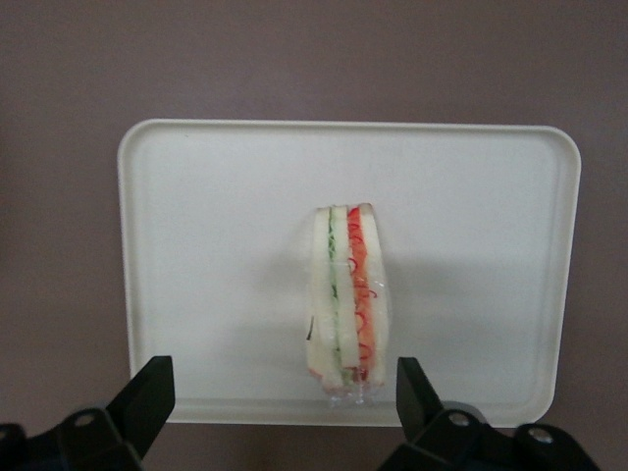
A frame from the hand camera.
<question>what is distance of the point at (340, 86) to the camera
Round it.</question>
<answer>31 cm</answer>
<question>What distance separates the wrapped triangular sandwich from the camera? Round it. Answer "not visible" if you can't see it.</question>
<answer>26 cm</answer>
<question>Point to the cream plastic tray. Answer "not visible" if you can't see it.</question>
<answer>(196, 245)</answer>
